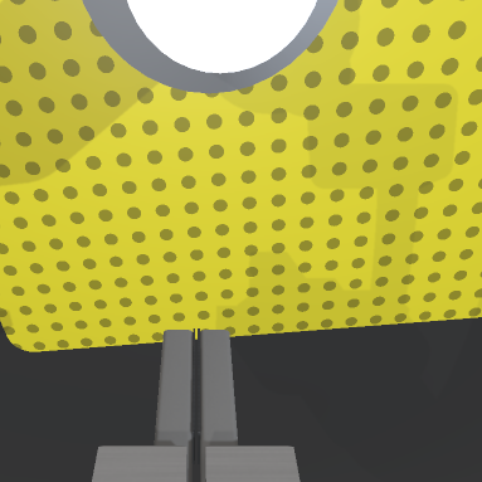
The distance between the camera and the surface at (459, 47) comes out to twenty-one centimetres.
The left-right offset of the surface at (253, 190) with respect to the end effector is three centimetres to the right.
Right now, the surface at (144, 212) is thirteen centimetres from the gripper tips.
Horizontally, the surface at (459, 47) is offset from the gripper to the right.
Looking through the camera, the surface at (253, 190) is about twenty-five centimetres away.
